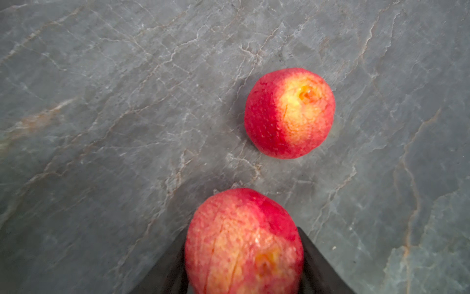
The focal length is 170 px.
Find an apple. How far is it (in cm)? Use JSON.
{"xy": [243, 251], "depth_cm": 5.8}
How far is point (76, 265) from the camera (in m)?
0.09
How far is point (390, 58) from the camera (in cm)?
16.6
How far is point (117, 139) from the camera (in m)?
0.11
